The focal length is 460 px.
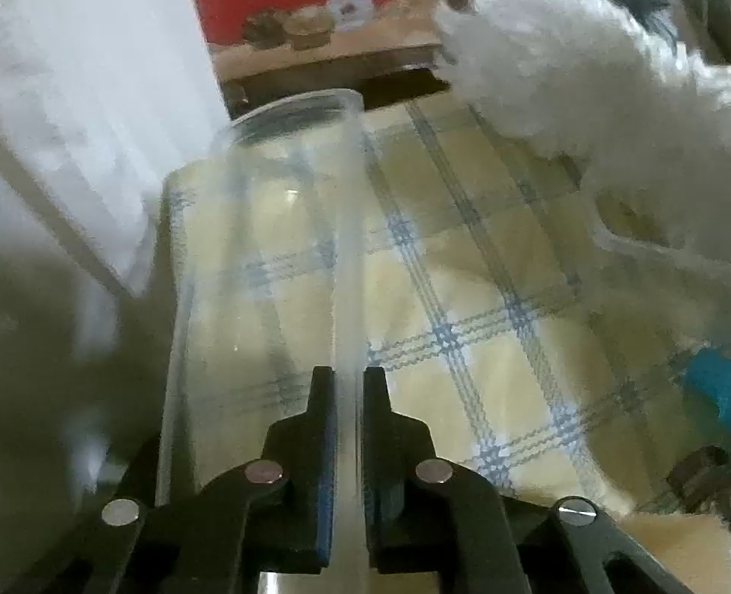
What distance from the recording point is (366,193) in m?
0.19

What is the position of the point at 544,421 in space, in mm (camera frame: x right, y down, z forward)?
(64, 45, 152)

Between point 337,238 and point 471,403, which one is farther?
point 337,238

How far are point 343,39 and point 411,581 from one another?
1.637ft

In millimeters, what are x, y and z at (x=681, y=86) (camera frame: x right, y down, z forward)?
(122, -77, 132)

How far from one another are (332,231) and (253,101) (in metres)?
0.35

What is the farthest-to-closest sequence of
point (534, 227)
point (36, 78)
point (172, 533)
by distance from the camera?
point (534, 227), point (36, 78), point (172, 533)

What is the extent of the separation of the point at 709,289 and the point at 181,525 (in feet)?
0.72

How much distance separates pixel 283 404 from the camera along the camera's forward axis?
0.16 m

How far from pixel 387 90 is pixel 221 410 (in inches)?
17.71

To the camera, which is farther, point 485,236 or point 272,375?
point 485,236

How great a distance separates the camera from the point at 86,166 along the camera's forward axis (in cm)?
14.9

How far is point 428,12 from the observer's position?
0.45 meters

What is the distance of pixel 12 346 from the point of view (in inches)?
7.23

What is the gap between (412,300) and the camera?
171 millimetres

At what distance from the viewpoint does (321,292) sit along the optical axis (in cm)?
17.3

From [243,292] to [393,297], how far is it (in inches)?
2.25

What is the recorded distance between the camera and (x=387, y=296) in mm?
171

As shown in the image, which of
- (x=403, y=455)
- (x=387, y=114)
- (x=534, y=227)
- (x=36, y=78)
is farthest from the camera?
(x=387, y=114)

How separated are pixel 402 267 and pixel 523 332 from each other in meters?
0.05

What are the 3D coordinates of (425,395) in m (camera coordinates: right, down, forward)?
(0.021, 0.034, 0.157)

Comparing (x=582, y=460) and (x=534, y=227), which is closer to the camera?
(x=582, y=460)

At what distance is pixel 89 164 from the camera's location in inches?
5.89
